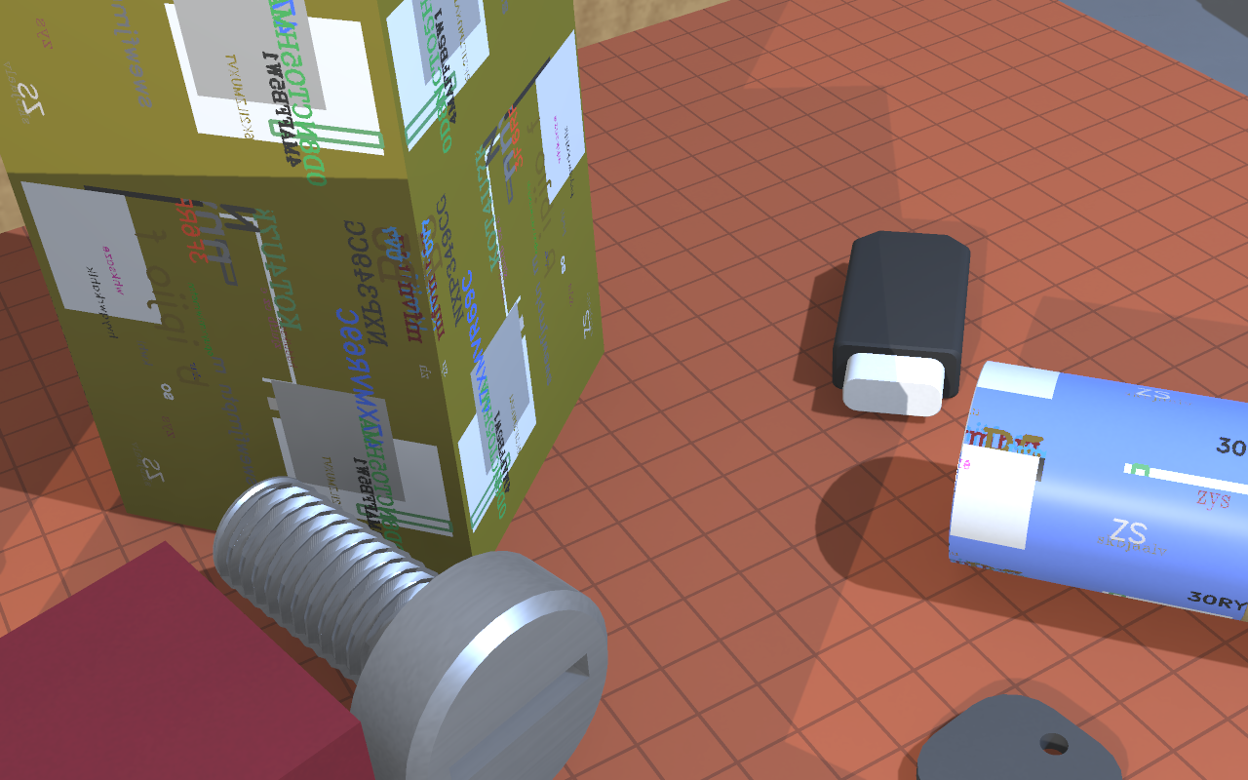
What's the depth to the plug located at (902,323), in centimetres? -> about 29.5 centimeters
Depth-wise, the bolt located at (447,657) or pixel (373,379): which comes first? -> the bolt located at (447,657)
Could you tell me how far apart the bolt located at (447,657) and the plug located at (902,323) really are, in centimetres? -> about 12.6 centimeters
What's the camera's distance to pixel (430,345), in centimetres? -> about 23.4 centimeters
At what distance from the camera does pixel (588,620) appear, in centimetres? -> about 22.0 centimeters
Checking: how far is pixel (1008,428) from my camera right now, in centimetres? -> about 24.1 centimeters
